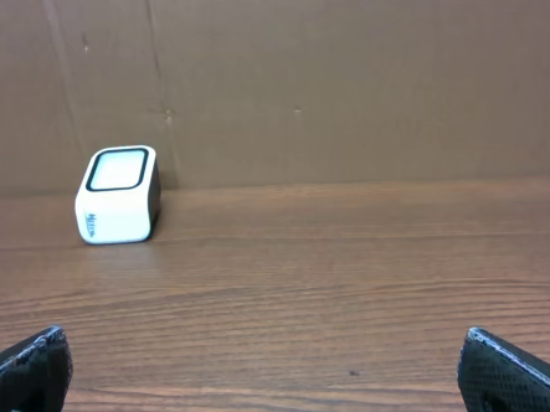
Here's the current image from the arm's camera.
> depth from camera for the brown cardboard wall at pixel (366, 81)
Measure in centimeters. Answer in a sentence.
In camera coordinates, the brown cardboard wall at pixel (366, 81) has a depth of 57.7 centimeters.
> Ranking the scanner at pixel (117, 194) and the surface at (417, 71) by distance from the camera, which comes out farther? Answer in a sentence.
Of the scanner at pixel (117, 194) and the surface at (417, 71), the one with the larger depth is the surface at (417, 71).
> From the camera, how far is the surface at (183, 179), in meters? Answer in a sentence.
The depth of the surface at (183, 179) is 0.648 meters.
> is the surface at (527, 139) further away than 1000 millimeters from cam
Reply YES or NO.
NO
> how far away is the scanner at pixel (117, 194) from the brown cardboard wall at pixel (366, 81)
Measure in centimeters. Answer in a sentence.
A straight line from the brown cardboard wall at pixel (366, 81) to the scanner at pixel (117, 194) would be 37.4 centimeters long.
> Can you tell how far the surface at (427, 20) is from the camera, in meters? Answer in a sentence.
Measured from the camera, the surface at (427, 20) is 0.540 meters away.
